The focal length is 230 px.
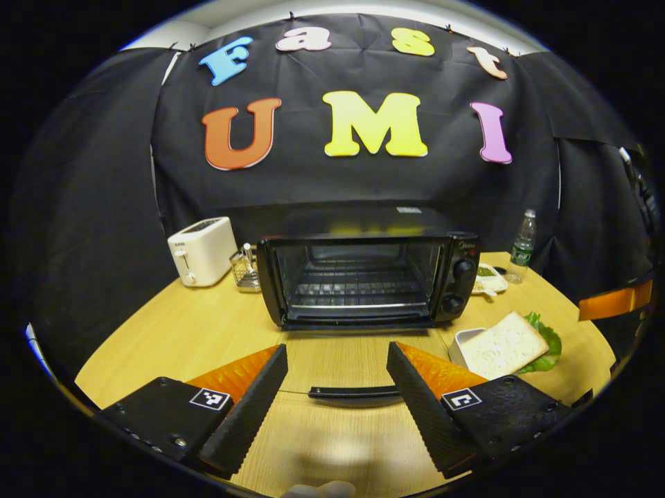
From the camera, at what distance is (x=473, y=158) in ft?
1.863

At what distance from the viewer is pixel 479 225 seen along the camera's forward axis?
0.651 m

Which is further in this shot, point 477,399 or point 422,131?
point 422,131

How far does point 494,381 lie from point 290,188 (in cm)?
67.5

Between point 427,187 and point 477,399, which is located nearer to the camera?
point 477,399

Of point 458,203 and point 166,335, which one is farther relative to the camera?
point 458,203

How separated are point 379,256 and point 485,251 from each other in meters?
0.517

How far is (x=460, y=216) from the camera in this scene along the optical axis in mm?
644

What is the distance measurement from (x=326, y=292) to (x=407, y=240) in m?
0.195

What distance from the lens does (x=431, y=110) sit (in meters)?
0.530

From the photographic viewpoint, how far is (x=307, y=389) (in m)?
0.241

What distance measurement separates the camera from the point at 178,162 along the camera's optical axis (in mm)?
612

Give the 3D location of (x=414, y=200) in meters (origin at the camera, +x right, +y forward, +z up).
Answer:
(0.252, 0.633, 0.172)

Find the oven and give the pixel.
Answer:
(361, 280)

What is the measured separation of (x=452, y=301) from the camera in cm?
29.5

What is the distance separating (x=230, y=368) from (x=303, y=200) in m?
0.607

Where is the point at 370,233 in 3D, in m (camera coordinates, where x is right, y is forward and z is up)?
(0.050, 0.287, 0.023)

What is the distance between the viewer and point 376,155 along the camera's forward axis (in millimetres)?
596
